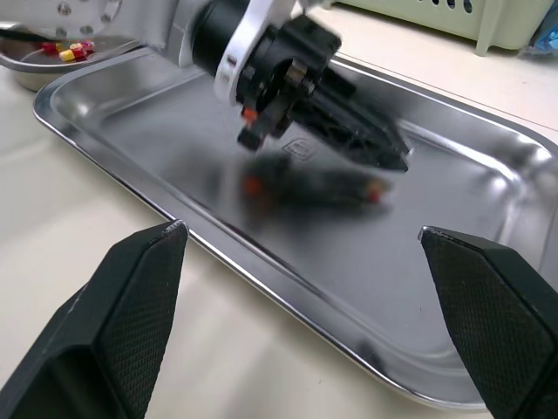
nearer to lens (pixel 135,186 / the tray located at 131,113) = Pixel 135,186
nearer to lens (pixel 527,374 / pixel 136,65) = Pixel 527,374
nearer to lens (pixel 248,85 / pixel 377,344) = Pixel 377,344
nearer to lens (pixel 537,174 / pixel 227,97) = Pixel 227,97
